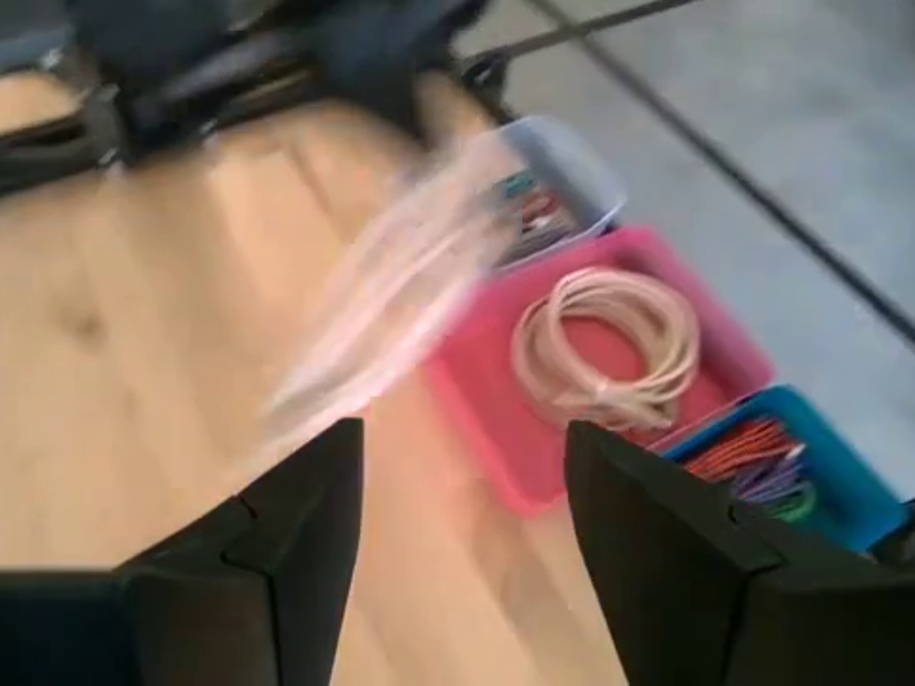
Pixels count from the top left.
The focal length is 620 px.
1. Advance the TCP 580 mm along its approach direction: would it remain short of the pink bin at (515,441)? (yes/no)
no
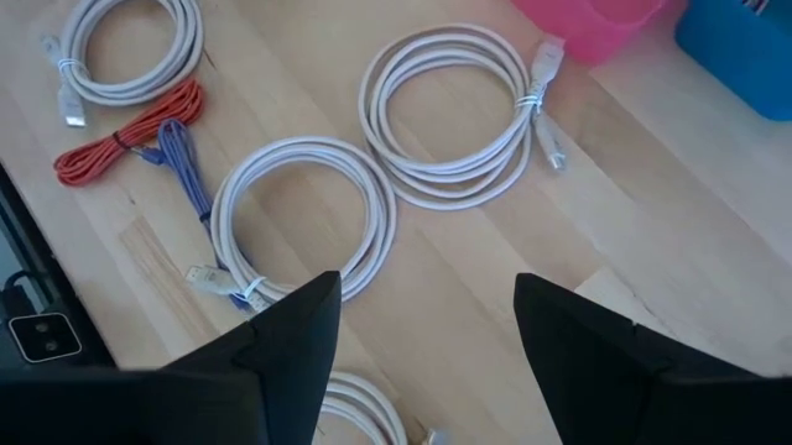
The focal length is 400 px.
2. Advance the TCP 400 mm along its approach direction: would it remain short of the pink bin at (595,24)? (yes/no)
no
